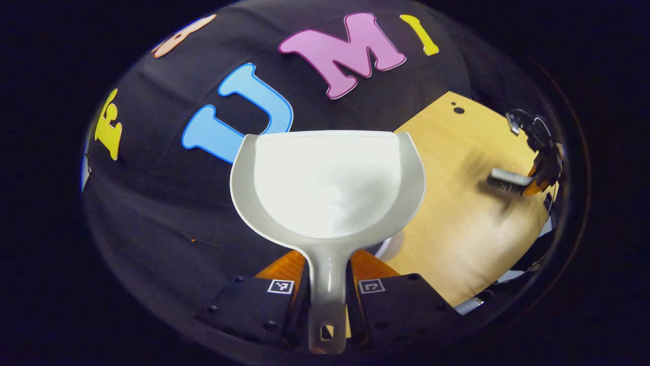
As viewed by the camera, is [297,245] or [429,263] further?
[429,263]

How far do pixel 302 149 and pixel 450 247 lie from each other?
0.344m

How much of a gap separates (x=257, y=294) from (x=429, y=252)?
338 mm

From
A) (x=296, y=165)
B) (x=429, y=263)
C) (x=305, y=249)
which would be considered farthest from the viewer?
(x=429, y=263)

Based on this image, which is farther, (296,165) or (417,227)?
(417,227)

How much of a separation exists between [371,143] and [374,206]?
0.233 ft

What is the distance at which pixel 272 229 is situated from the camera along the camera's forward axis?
12.9 centimetres

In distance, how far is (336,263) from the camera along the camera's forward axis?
0.099 m

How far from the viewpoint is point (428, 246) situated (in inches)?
10.49

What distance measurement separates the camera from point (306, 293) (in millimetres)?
81

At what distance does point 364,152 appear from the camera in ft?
0.502

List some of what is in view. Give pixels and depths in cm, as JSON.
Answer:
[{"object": "dustpan", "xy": [327, 188], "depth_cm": 14.9}]

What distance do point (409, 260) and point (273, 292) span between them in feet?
1.064

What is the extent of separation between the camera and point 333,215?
0.144 meters

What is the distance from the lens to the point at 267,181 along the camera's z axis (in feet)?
0.491

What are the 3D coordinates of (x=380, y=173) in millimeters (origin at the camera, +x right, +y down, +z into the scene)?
(54, -14, 150)

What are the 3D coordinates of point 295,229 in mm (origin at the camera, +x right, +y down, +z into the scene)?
(-26, 44, 141)

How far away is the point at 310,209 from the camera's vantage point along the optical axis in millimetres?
145
